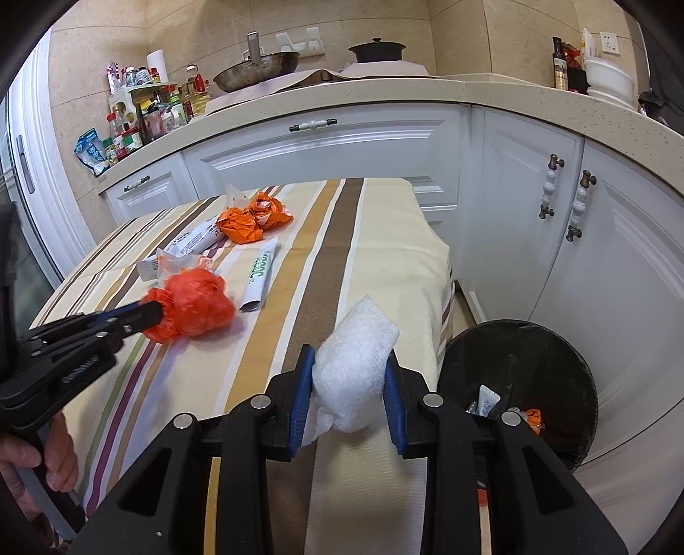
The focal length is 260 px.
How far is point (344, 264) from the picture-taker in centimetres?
22.7

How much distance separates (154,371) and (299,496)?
0.488 feet

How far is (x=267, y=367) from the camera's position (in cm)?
15.7

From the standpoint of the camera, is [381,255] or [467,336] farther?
[467,336]

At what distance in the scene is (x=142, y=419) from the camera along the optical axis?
0.128m

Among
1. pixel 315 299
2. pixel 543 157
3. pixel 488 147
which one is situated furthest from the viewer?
pixel 488 147

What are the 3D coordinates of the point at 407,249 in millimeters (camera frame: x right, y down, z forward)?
(56, -35, 234)

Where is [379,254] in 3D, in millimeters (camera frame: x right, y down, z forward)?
(30, -29, 231)

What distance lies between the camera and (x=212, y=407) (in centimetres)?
13.8

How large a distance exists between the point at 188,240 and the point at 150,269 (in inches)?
2.34

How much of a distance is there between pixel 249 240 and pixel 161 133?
745mm

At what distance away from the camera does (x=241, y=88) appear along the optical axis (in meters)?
0.624

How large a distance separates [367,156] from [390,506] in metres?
0.694

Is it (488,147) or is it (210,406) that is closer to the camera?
(210,406)

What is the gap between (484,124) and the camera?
48.5cm

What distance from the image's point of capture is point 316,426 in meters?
0.098

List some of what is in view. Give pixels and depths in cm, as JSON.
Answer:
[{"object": "black bin", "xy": [517, 384], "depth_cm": 35.6}]

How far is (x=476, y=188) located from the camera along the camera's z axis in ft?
2.079
